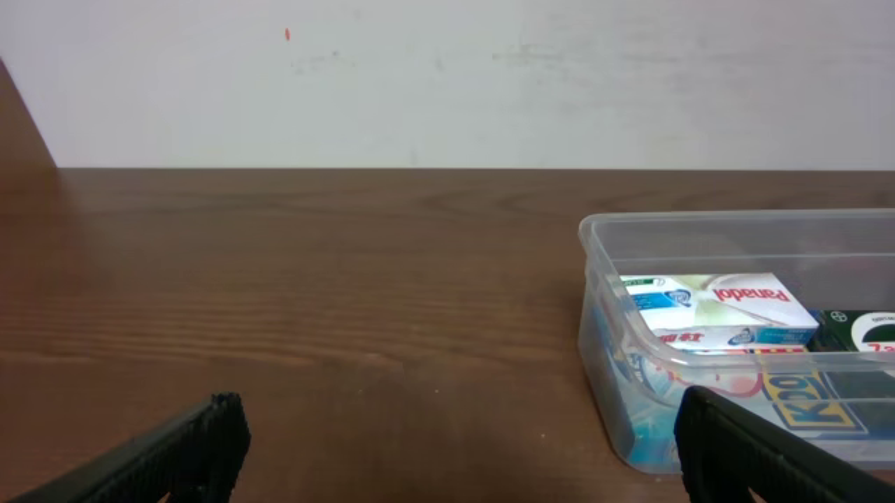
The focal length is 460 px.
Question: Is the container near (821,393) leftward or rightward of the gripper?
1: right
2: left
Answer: 1

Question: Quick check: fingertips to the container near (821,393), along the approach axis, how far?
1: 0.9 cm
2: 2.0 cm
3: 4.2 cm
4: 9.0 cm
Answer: 4

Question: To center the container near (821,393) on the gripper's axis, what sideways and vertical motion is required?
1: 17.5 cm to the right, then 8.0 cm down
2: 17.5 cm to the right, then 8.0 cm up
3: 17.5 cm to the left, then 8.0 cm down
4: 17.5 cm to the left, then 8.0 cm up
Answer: 1

